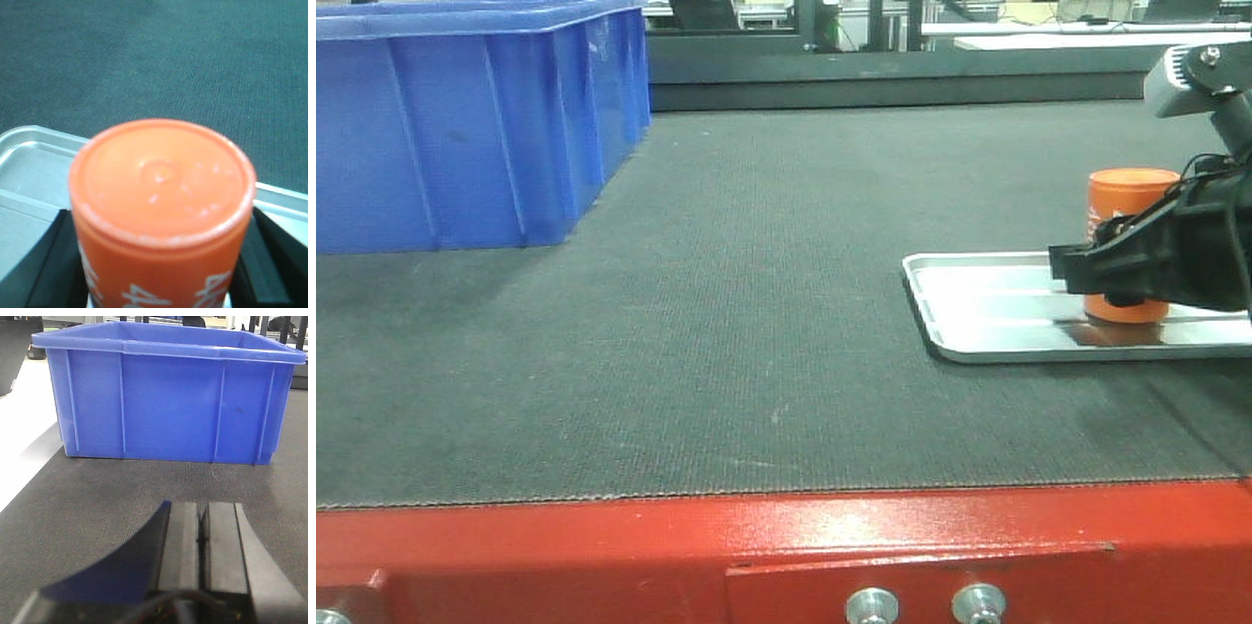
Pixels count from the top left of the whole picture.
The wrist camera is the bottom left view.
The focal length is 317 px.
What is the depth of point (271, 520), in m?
0.365
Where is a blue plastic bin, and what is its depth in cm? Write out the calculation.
Position in the image: (170, 405)
Endpoints: (52, 387), (288, 397)
Size in pixels = √((288 - 52)² + (397 - 387)²) = 236 px
Real size ≈ 32.3 cm
Distance from the camera = focal length · real size / size in pixels = 317 · 32.3 / 236 = 43.4 cm
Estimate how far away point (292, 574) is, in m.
0.287
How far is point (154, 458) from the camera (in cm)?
47.6
